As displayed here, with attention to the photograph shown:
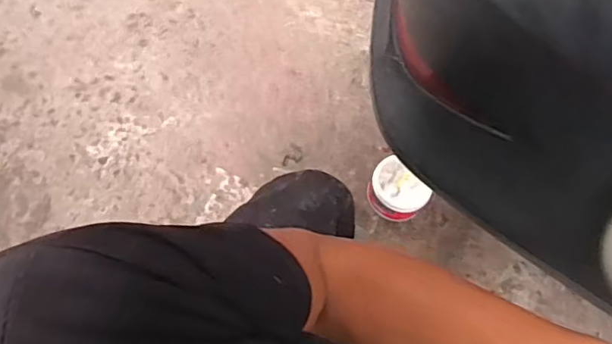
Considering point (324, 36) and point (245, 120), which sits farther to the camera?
point (324, 36)

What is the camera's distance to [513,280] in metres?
0.933

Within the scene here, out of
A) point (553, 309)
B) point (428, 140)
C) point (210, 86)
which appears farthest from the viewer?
point (210, 86)

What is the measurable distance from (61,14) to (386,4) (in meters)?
0.810

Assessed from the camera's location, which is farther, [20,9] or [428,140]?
[20,9]

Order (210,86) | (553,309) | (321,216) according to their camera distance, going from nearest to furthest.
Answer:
(321,216) → (553,309) → (210,86)

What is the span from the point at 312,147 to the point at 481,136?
0.583 m

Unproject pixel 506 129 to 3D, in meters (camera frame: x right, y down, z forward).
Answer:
(0.155, -0.033, 0.411)

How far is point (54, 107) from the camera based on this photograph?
1003 mm

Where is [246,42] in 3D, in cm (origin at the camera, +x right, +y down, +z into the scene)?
(-12.0, -26.2, 107.4)

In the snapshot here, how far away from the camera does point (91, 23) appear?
1.064 m

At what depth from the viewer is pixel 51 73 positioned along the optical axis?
102.5cm

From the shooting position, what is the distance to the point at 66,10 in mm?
1073

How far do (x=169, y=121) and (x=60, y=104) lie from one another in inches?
8.24

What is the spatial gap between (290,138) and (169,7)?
38.2cm

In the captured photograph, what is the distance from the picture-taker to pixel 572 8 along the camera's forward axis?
0.295 metres

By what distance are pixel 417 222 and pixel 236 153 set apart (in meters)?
0.357

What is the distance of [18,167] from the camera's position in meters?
0.959

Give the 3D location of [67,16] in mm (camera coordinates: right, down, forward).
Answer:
(-476, -311, 1059)

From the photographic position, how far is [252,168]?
38.86 inches

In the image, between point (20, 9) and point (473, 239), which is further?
point (20, 9)

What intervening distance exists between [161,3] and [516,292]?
0.887 metres

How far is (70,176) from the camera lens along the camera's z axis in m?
0.970
